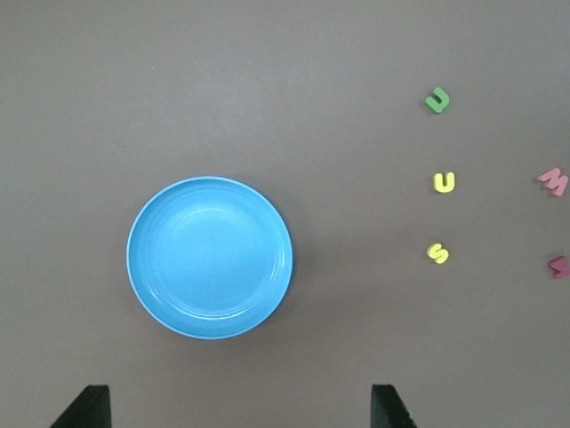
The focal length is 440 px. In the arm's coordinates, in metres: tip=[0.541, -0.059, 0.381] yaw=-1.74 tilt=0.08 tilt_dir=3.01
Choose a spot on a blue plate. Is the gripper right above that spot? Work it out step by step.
Blue plate: pixel (210, 258)
Spot straight below the gripper: (260, 227)
Offset right in the picture ≈ -0.062 m
Offset up in the picture ≈ -0.037 m
Picture right, in the arm's axes = (cos(yaw), sin(yaw)) = (cos(-1.74), sin(-1.74)) = (-0.168, -0.986)
Picture up, in the arm's axes = (-sin(yaw), cos(yaw)) = (0.986, -0.168)
Move = offset right · picture right + offset up · picture up = -0.062 · (-0.168, -0.986) + (-0.037) · (0.986, -0.168) = (-0.026, 0.067) m
Target = tip + move = (0.541, -0.059) + (-0.026, 0.067) = (0.515, 0.008) m
Distance to move = √((-0.026)² + 0.067²) = 0.072 m
Lined up (within 0.02 m)? 0.072 ≥ 0.02, so no
